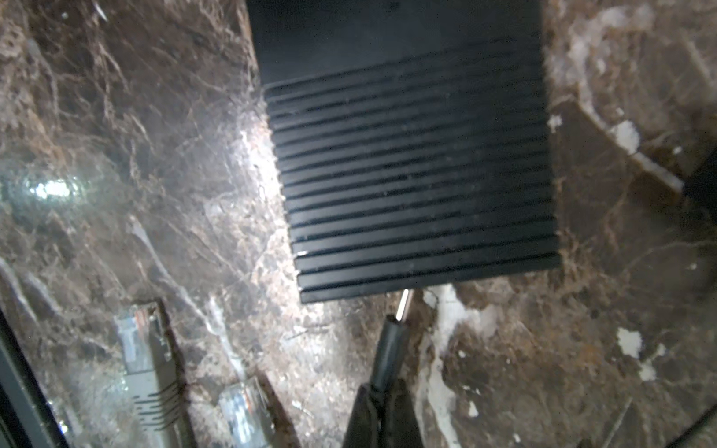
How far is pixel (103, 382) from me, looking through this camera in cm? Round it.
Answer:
~12 cm
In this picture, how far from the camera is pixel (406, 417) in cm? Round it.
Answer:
~8 cm
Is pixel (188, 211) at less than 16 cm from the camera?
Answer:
Yep
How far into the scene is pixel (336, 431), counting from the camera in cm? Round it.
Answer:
~11 cm
